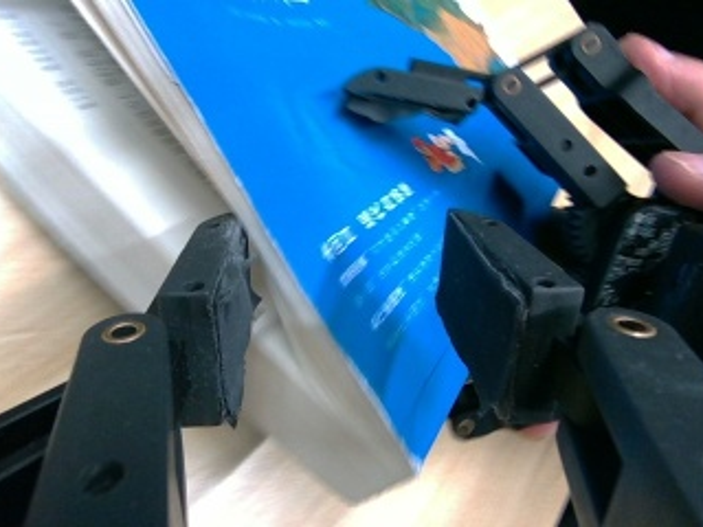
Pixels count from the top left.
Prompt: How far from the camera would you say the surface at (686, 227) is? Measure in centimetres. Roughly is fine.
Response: 13 centimetres

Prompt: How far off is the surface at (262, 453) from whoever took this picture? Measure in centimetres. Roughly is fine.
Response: 16 centimetres

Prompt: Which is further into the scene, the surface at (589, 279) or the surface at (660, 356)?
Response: the surface at (589, 279)

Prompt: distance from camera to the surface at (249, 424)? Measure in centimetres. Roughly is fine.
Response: 16 centimetres

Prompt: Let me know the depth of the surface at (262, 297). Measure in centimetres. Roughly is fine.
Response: 13 centimetres

